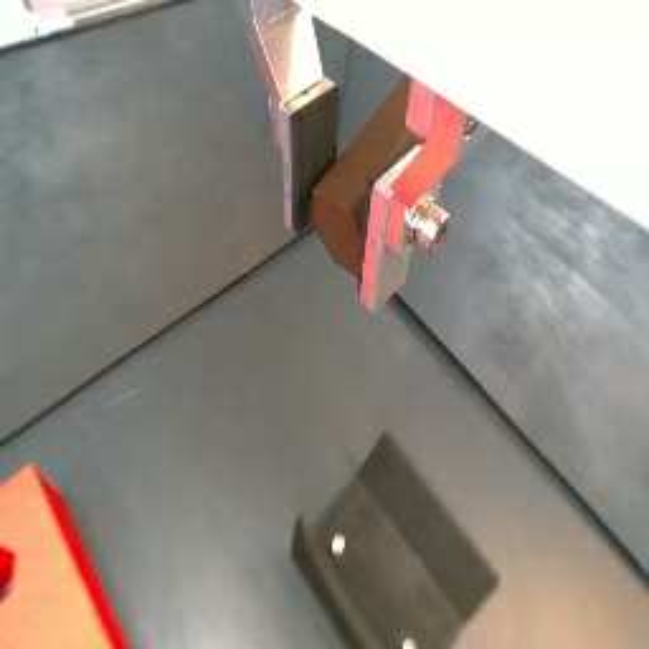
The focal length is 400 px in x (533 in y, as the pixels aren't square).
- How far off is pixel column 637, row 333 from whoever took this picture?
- As far as I can tell, pixel column 637, row 333 is 348 millimeters from the camera.
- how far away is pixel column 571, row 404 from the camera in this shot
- The camera sees pixel column 571, row 404 at a depth of 367 millimeters.
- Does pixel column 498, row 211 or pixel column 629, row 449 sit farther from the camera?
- From the camera's viewpoint, the farther of pixel column 498, row 211 and pixel column 629, row 449 is pixel column 498, row 211.
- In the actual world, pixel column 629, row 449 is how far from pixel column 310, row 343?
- A string stretched from pixel column 629, row 449 to pixel column 310, row 343 would measure 299 millimeters.
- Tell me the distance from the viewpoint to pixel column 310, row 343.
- In camera coordinates, pixel column 310, row 343 has a depth of 418 millimeters.
